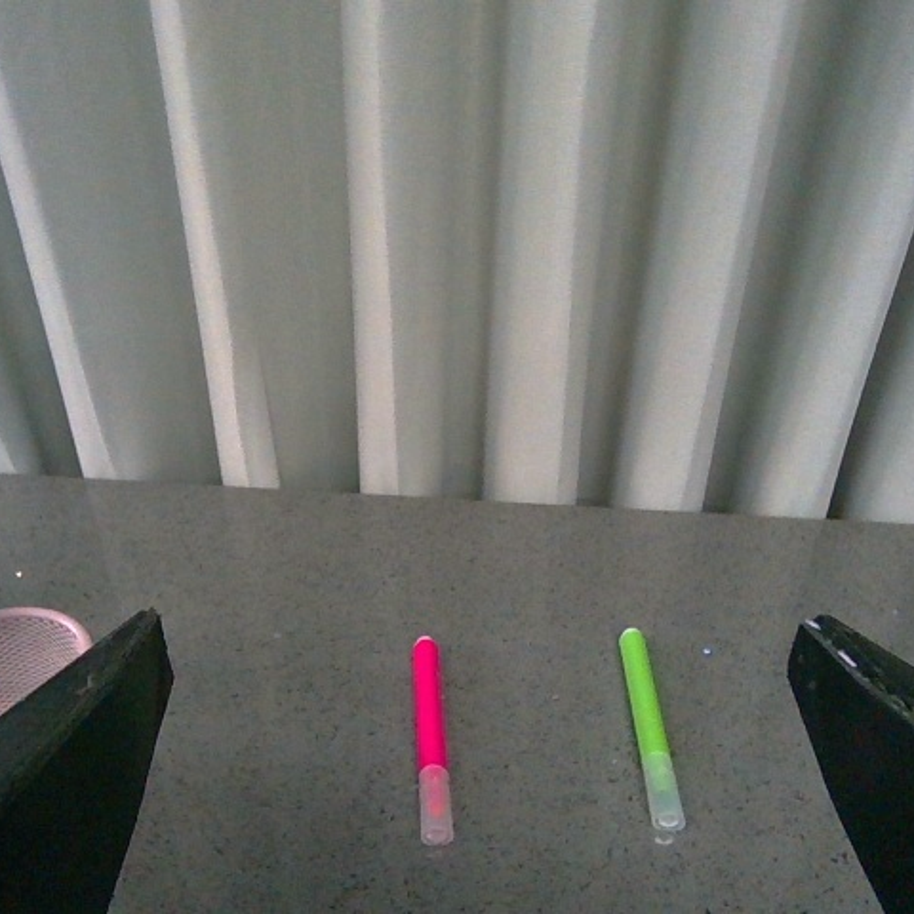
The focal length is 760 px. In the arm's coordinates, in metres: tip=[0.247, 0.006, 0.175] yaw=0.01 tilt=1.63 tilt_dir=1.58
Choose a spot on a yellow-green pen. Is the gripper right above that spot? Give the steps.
Yellow-green pen: at (650, 724)
Spot straight below the gripper: below the picture
Gap right in the picture ≈ 0.118 m
Gap up in the picture ≈ 0.226 m
Picture right, in the arm's axes = (cos(yaw), sin(yaw)) = (cos(0.01), sin(0.01)) = (1.000, 0.010)
Picture up, in the arm's axes = (-sin(yaw), cos(yaw)) = (-0.010, 1.000)
Move = gap right · picture right + gap up · picture up = 0.118 · (1.000, 0.010) + 0.226 · (-0.010, 1.000) = (0.116, 0.227) m
Goal = tip + move = (0.247, 0.006) + (0.116, 0.227) = (0.363, 0.233) m
Distance to move = √(0.116² + 0.227²) = 0.255 m
Lined up (within 0.02 m)? 0.255 ≥ 0.02, so no
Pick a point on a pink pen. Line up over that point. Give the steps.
Pink pen: at (427, 732)
Spot straight below the gripper: below the picture
Gap right in the picture ≈ -0.003 m
Gap up in the picture ≈ 0.223 m
Picture right, in the arm's axes = (cos(yaw), sin(yaw)) = (cos(0.01), sin(0.01)) = (1.000, 0.010)
Picture up, in the arm's axes = (-sin(yaw), cos(yaw)) = (-0.010, 1.000)
Move = gap right · picture right + gap up · picture up = -0.003 · (1.000, 0.010) + 0.223 · (-0.010, 1.000) = (-0.005, 0.223) m
Goal = tip + move = (0.247, 0.006) + (-0.005, 0.223) = (0.242, 0.229) m
Distance to move = √((-0.005)² + 0.223²) = 0.223 m
Lined up before moving (within 0.02 m)? 0.223 ≥ 0.02, so no
